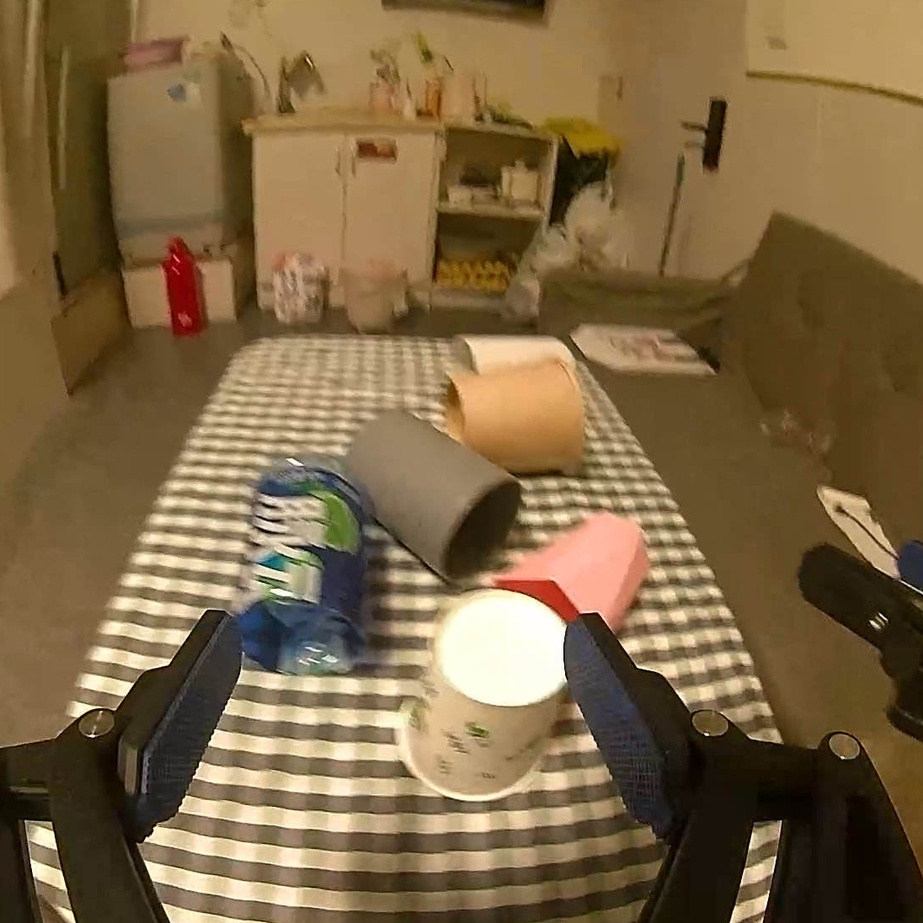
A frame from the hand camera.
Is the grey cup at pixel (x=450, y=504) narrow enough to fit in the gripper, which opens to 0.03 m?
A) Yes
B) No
B
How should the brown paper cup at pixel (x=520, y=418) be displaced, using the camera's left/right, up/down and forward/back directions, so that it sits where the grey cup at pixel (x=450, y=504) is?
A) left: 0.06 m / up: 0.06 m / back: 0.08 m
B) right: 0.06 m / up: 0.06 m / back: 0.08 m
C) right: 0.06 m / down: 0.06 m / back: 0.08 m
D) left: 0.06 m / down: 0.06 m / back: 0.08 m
D
